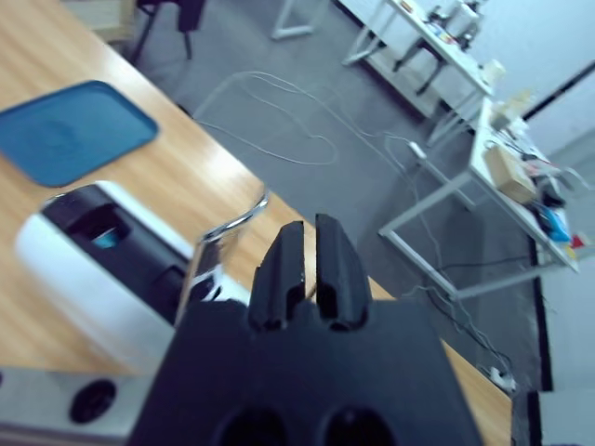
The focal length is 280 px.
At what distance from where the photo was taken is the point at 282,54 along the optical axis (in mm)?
2513

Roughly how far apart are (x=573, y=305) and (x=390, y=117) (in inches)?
97.20

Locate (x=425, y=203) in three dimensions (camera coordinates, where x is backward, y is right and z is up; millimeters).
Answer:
(-1620, 705, 195)

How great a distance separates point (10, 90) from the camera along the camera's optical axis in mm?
453

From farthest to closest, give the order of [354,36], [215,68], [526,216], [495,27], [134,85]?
1. [354,36]
2. [495,27]
3. [215,68]
4. [526,216]
5. [134,85]

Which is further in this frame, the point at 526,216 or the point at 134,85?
the point at 526,216

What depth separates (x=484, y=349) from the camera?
192.8 cm

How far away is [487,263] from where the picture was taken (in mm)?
2484

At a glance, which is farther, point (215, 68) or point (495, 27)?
point (495, 27)

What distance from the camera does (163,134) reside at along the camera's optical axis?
568 millimetres

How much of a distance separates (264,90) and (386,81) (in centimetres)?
205.0

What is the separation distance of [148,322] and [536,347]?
10.068ft

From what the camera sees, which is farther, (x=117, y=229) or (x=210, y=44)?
(x=210, y=44)

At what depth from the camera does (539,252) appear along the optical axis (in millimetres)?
3059

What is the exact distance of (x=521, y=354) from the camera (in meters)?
2.131

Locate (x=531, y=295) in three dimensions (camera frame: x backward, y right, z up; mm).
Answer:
(-2672, 2211, -575)

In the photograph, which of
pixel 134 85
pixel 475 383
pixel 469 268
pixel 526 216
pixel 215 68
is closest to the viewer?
pixel 134 85

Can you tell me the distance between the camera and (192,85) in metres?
1.763

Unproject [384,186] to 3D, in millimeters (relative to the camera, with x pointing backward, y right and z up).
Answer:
(-2297, 660, 416)

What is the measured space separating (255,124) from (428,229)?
1.579 meters

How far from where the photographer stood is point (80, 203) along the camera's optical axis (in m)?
0.231

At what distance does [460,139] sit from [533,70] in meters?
1.059

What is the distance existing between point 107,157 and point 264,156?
135.3cm
